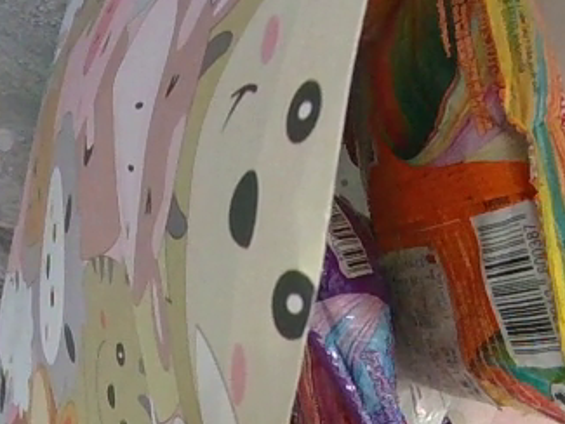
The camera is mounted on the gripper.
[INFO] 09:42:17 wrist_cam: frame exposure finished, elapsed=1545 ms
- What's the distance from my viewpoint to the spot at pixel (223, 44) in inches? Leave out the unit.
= 3.3
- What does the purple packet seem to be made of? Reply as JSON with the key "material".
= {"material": "plastic"}
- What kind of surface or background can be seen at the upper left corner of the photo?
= A plain, mottled grey surface can be seen there.
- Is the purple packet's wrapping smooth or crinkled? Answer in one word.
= Crinkled
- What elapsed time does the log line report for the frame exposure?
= The log line reports an elapsed time of 1545 ms.
